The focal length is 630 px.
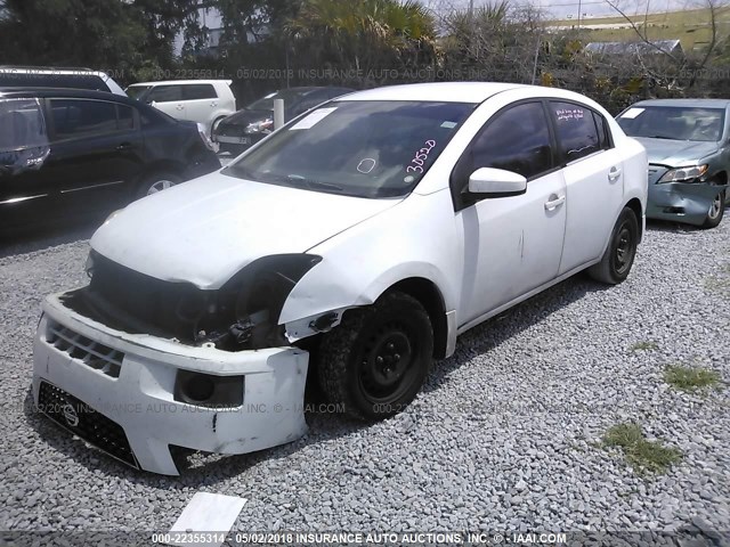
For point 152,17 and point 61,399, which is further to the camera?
point 152,17

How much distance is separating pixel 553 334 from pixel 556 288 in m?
0.99

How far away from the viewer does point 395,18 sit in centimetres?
1756

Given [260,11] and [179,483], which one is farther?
[260,11]

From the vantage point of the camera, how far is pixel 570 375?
3748 millimetres

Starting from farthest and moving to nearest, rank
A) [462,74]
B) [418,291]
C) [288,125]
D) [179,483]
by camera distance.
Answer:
1. [462,74]
2. [288,125]
3. [418,291]
4. [179,483]

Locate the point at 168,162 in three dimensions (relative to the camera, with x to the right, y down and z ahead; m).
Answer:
(-2.20, -1.24, 7.00)

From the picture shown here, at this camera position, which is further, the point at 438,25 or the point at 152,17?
the point at 152,17

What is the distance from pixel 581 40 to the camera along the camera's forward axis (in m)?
16.8

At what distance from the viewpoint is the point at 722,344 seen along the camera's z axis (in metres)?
4.18

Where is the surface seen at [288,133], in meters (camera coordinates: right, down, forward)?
(-0.51, -0.93, 4.17)

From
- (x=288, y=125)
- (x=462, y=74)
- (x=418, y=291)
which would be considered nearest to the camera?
(x=418, y=291)

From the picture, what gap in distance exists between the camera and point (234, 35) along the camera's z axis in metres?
23.3

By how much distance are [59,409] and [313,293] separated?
139 cm

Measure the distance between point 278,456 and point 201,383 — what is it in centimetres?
55

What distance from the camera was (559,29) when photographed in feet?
56.5

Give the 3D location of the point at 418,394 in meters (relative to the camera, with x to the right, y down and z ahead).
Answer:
(0.30, 0.68, 3.49)

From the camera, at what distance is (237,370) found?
2641 millimetres

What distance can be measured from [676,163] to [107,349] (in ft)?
21.6

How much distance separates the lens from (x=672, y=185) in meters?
7.12

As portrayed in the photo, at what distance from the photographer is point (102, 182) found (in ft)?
21.2

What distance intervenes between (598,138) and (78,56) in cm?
1900

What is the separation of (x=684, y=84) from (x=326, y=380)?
15786 millimetres
